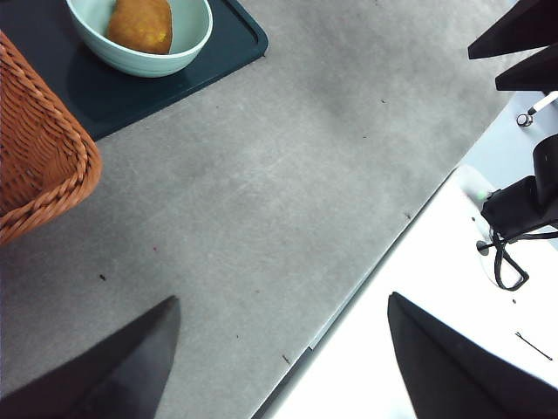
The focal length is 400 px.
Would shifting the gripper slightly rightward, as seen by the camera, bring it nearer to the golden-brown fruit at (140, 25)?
no
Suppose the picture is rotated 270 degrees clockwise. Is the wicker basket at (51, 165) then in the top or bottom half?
bottom
